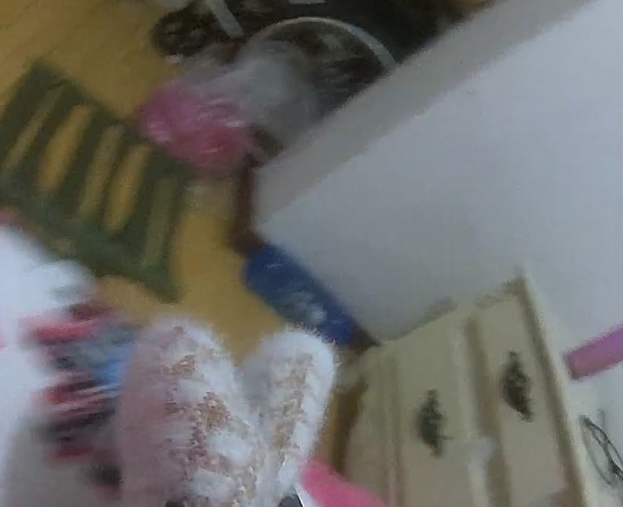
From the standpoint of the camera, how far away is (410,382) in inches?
45.61

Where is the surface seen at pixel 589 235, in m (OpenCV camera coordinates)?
(0.591, -0.061, 1.178)

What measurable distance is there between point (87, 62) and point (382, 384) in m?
0.96

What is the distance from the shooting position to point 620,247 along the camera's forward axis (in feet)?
3.86

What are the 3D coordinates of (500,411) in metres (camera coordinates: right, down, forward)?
(0.331, 0.258, 0.974)

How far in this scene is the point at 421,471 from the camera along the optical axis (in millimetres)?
994

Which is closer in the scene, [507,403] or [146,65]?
[507,403]

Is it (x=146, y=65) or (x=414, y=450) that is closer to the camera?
(x=414, y=450)

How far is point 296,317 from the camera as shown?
1316 mm

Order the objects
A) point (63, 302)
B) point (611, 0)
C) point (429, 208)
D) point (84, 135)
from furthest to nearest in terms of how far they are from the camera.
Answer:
point (429, 208)
point (611, 0)
point (84, 135)
point (63, 302)

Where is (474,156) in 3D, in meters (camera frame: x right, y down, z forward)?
(0.319, -0.197, 1.138)

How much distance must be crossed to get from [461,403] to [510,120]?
538 mm

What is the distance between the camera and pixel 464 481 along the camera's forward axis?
92.5 cm

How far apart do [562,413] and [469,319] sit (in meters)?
0.32

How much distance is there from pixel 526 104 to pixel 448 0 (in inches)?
15.04

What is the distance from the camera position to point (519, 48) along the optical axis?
101.4 centimetres

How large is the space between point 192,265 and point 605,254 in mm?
876

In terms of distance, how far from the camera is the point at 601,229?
3.819 feet

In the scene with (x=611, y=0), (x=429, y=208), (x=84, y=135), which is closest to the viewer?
(x=84, y=135)

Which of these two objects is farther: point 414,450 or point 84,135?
point 414,450

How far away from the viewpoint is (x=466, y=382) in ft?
3.49

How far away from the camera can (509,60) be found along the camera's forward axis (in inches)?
40.52

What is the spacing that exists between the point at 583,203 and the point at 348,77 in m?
0.63
